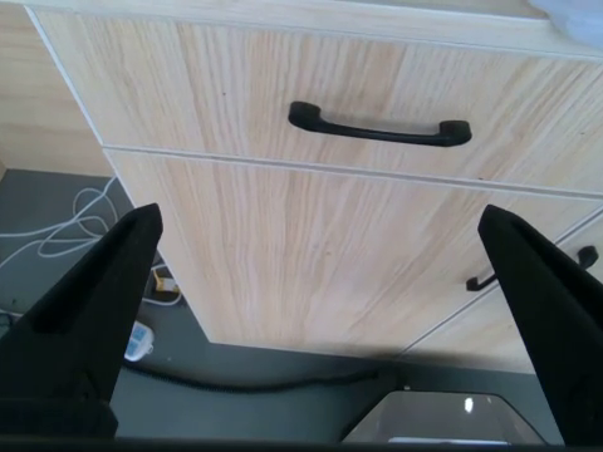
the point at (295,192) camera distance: 40 cm
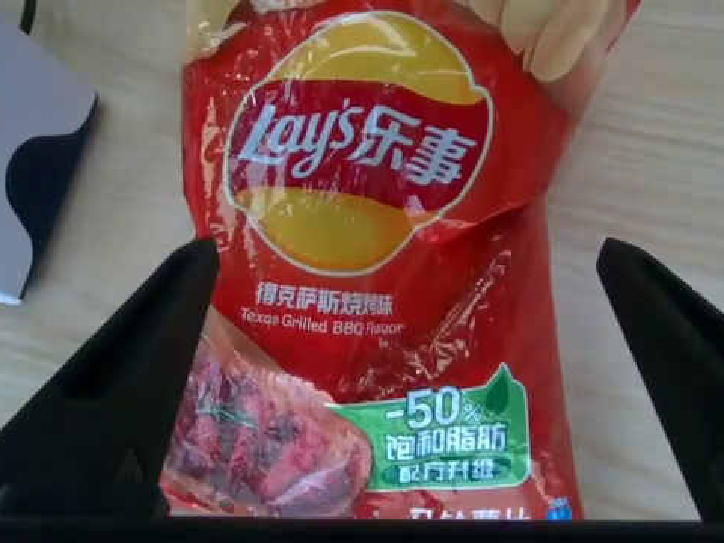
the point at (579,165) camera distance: 20 cm
